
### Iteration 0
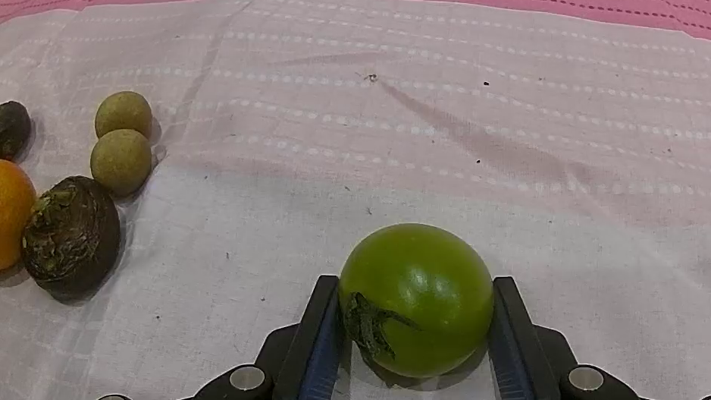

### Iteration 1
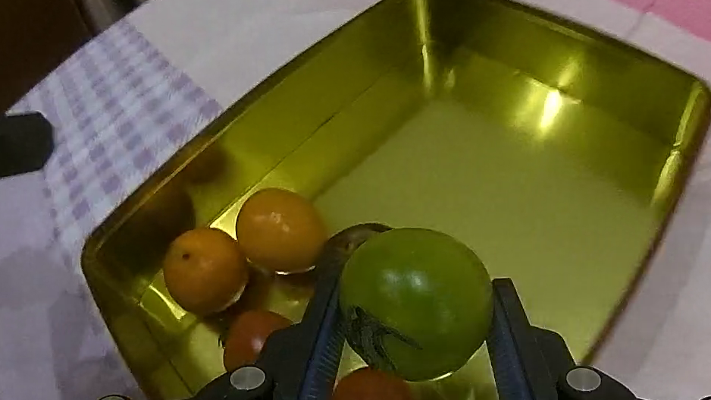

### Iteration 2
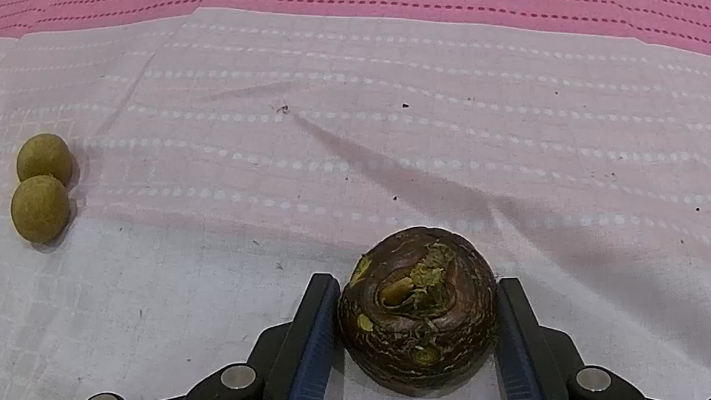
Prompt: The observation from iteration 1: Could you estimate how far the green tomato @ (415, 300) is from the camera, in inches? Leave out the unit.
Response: 3.8

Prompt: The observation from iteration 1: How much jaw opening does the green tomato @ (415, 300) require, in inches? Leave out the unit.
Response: 1.4

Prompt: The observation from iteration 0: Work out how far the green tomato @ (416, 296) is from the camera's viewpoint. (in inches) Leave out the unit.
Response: 3.8

